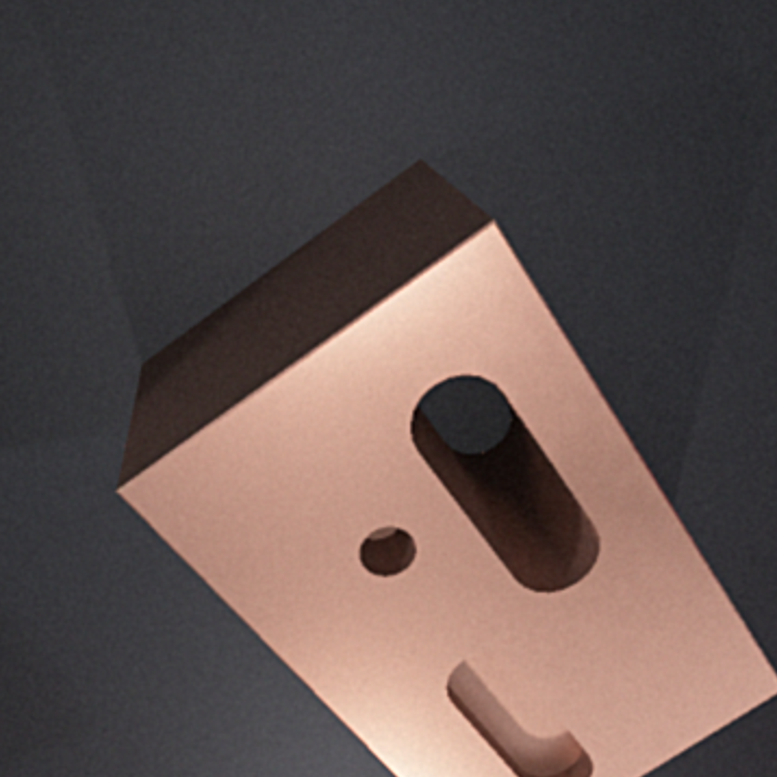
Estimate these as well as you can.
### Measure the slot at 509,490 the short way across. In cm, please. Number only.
2.0

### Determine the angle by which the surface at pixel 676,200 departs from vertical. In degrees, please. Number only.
90

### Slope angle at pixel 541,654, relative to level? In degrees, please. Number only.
0

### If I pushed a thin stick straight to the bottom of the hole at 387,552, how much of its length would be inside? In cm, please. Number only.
1.6

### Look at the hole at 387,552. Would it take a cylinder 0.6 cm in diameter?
Yes

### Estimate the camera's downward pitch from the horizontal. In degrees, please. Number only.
67

